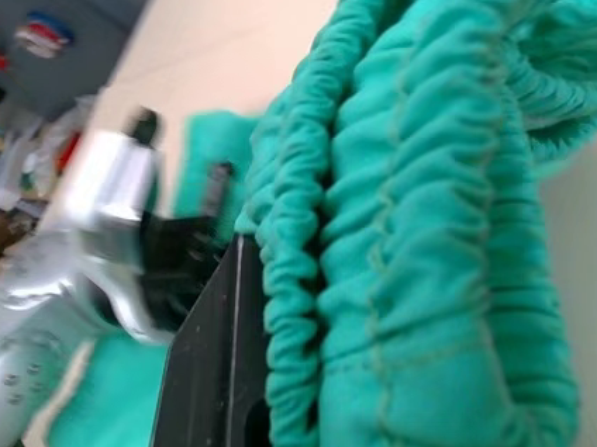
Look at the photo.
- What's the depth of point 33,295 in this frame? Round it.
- 0.27 metres.
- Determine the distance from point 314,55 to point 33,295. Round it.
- 0.24 metres.
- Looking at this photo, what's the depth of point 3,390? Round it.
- 0.27 metres.
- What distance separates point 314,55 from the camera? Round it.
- 0.08 metres.
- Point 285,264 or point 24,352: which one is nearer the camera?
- Point 285,264.
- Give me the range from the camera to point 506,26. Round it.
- 0.06 metres.
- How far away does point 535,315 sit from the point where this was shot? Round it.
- 0.07 metres.
